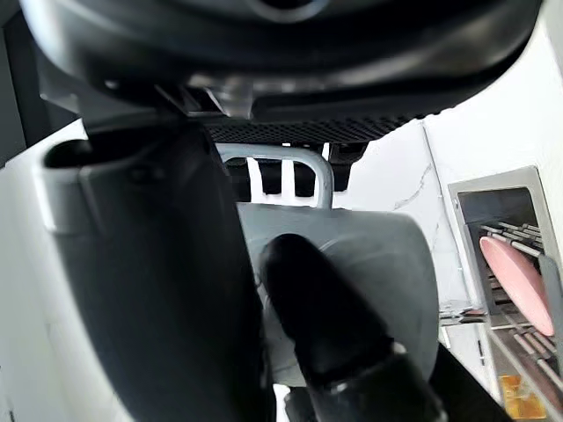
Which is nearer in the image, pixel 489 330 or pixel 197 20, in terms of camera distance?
pixel 197 20

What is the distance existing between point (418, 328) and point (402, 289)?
0.039 feet

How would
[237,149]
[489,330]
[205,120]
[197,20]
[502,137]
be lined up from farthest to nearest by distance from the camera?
[489,330]
[502,137]
[237,149]
[205,120]
[197,20]

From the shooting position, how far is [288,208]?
94mm

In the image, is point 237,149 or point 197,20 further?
point 237,149

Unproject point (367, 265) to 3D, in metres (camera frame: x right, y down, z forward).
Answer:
(0.025, 0.015, 0.081)

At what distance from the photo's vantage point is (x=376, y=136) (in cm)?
8.8

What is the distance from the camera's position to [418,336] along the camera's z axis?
79mm

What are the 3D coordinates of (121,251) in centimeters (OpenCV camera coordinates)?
(-2.6, 0.6, 4.2)

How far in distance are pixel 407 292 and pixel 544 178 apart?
329mm

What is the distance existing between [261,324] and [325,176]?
68 mm

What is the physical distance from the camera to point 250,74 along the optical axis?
0.157ft

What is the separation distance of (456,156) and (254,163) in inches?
22.30

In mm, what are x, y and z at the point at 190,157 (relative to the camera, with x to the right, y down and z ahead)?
(-18, -11, 49)

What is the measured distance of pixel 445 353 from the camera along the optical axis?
0.080 meters

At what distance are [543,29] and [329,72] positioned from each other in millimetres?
321

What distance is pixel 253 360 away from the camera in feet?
0.204

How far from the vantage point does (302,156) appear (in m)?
0.113

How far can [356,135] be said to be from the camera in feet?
0.286

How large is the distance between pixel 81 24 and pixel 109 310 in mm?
44

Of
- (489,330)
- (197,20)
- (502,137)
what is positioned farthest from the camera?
(489,330)

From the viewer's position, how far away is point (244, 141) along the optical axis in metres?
0.097
